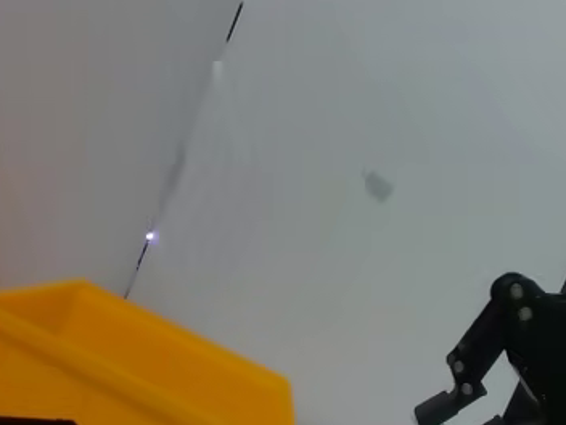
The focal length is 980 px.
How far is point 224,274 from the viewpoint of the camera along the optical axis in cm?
99.9

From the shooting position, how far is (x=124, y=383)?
0.597m

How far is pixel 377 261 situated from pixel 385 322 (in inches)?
2.39

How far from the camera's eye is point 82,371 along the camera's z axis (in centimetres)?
60.6

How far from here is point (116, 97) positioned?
2.668 ft

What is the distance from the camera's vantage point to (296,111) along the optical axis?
0.972 meters

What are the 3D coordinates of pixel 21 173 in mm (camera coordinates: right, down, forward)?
(-186, -28, 723)

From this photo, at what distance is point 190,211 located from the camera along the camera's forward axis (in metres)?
1.008

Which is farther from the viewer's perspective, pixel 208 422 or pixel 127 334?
pixel 127 334

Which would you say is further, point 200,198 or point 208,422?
point 200,198

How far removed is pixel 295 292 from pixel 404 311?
112mm

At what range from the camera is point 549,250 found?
90.6 centimetres

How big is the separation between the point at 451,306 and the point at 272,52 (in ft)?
1.004

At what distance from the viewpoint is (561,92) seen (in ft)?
2.948

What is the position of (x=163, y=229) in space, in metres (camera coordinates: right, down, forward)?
(-0.122, 0.018, 1.017)

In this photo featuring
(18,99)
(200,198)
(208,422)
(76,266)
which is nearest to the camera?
(208,422)

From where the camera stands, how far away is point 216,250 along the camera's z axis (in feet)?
3.286

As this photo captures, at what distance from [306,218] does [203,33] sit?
20.3 cm

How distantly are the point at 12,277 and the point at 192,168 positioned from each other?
0.903 ft

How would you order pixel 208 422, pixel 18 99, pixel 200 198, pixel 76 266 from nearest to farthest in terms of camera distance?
pixel 208 422 → pixel 18 99 → pixel 76 266 → pixel 200 198

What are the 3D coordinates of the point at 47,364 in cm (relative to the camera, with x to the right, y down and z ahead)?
(-14.4, 9.4, 61.4)

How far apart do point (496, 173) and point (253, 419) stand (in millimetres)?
359

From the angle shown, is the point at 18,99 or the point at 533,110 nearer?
the point at 18,99
